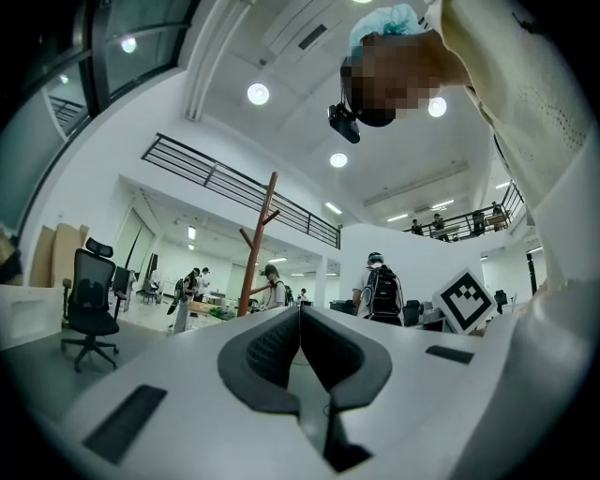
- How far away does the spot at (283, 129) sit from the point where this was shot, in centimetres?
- About 415.0 centimetres.
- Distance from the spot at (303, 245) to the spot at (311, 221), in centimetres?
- About 119.9 centimetres.
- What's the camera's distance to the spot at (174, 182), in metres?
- About 2.266 metres from the camera.
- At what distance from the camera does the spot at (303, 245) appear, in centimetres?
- About 433.3 centimetres from the camera.
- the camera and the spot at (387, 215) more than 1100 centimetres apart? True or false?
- false
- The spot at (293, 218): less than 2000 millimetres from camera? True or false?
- false
